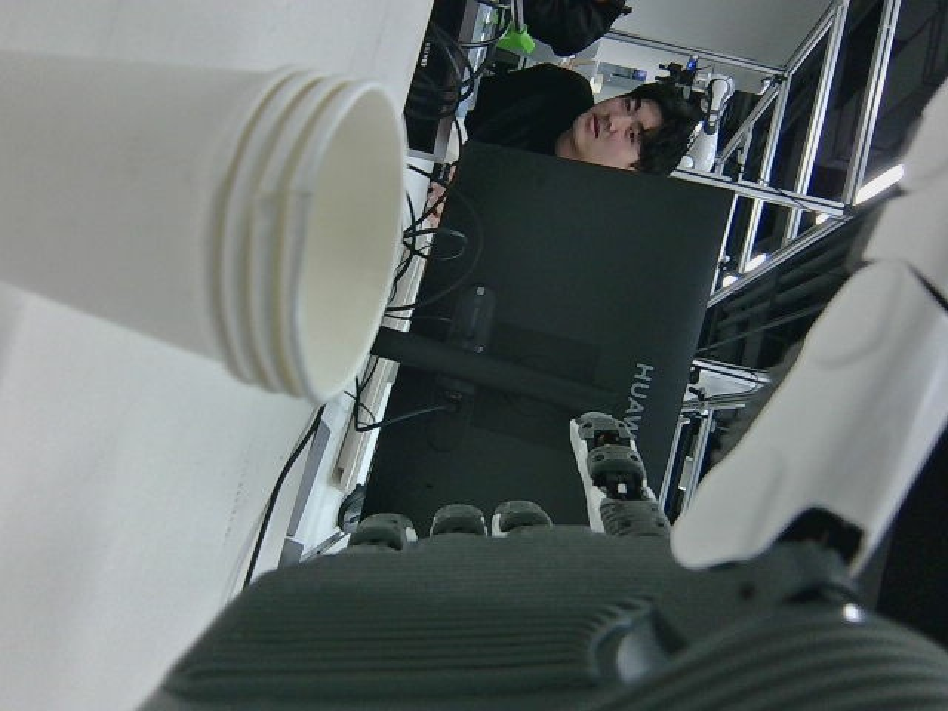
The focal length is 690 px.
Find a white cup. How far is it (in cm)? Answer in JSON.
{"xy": [212, 211], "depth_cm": 13.3}
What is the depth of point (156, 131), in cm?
13.8
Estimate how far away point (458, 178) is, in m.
0.811
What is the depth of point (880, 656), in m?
0.072
